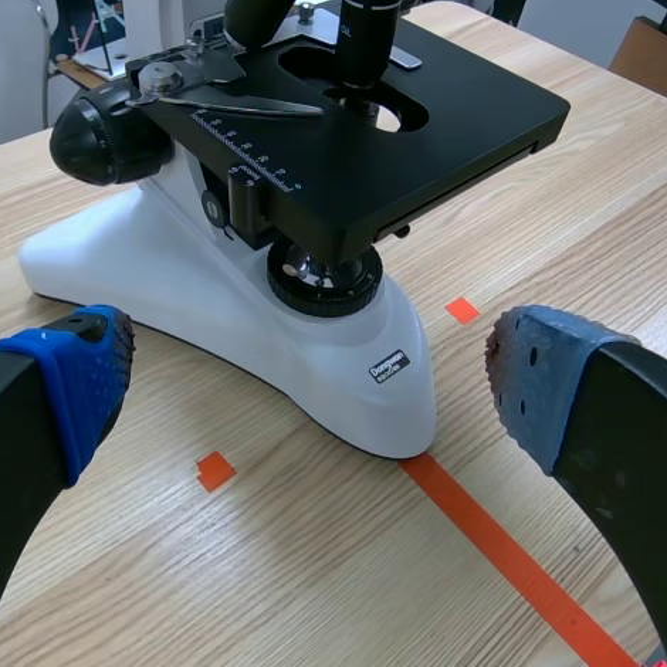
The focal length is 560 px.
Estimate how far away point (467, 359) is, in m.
0.379
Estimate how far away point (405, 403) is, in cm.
30.1
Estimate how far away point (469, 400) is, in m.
0.358
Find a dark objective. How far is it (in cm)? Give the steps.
Pixel: (369, 29)
Endpoints: (338, 30), (394, 39)
Span in the image = √((394 − 338)² + (39 − 30)²) = 57 px
Physical span ≈ 2.3 cm
Distance from the camera = focal length × physical span ÷ span in the image = 560 × 2.3 ÷ 57 = 22.6 cm
